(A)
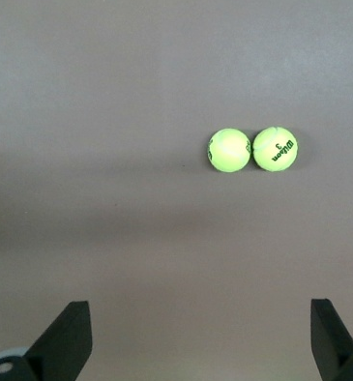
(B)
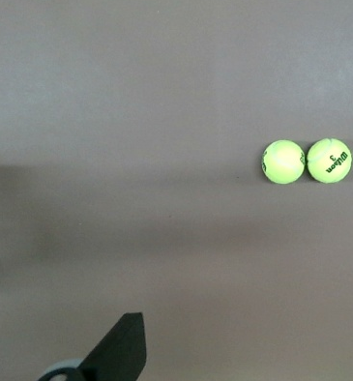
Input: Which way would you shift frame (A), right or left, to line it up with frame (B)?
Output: Right
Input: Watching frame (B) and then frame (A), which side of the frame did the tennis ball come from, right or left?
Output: Right
